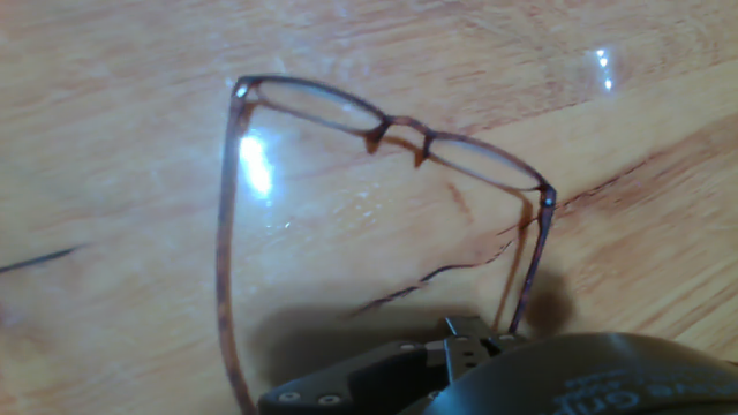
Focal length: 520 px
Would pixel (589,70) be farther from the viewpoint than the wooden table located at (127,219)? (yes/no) yes
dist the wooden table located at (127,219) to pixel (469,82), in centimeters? 15.2
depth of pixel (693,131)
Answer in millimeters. 250
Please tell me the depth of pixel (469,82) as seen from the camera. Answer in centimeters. 23.0
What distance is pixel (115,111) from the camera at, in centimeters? 20.2
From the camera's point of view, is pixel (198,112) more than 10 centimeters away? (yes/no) yes
